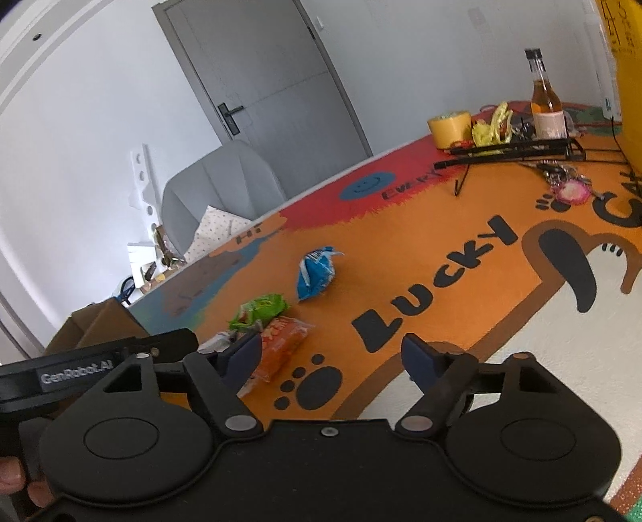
quick check: the blue packet or the surface at 403,84 closer to cam? Tell me briefly.
Answer: It's the blue packet.
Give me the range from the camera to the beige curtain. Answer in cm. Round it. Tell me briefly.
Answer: I don't see any beige curtain in this image.
orange packet visible?
Answer: Yes.
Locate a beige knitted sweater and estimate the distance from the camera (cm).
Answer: I'd need a view that shows the beige knitted sweater, and this one doesn't.
Give a pixel on the green packet, and its distance along the optical axis in cm.
Answer: 261,307, 25 cm
